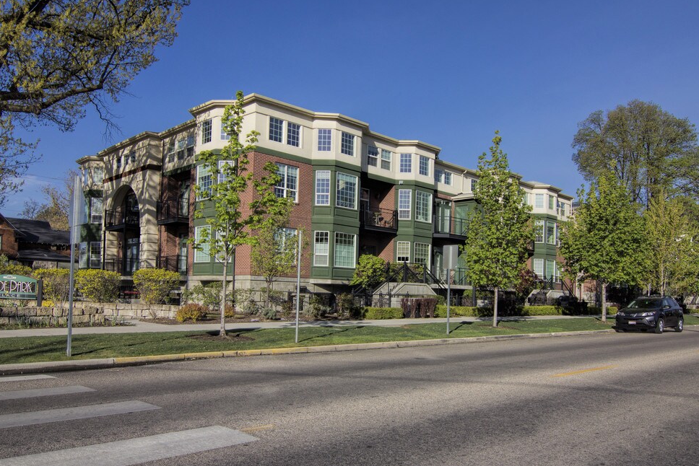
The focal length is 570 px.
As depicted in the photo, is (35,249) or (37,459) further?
(35,249)

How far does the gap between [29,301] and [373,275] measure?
636 inches

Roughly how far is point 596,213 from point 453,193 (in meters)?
12.2

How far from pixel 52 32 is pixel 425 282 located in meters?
22.3

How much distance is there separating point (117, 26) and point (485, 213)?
16.5 m

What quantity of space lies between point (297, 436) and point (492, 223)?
18.9 m

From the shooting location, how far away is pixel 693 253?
1605 inches

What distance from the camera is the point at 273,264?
2368 cm

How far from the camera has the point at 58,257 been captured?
5378cm

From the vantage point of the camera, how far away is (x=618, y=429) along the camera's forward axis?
6.70m

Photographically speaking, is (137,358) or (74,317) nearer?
(137,358)

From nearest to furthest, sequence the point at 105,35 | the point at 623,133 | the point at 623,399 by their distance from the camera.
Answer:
the point at 623,399
the point at 105,35
the point at 623,133

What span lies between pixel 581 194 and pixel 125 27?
25633 millimetres

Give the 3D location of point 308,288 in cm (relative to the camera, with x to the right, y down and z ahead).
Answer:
(-219, 301, 3072)

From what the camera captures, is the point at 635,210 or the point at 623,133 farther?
the point at 623,133

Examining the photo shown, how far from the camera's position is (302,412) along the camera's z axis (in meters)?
7.15

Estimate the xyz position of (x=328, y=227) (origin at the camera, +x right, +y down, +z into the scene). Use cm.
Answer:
(-116, -30, 3114)

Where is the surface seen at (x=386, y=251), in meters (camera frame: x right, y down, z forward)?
(2.39, 1.18, 36.44)

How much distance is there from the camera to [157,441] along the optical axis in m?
5.70

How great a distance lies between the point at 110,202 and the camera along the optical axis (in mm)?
39793

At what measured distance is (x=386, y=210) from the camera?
1424 inches

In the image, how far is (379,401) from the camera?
8007 mm

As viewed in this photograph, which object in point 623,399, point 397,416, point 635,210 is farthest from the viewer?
point 635,210
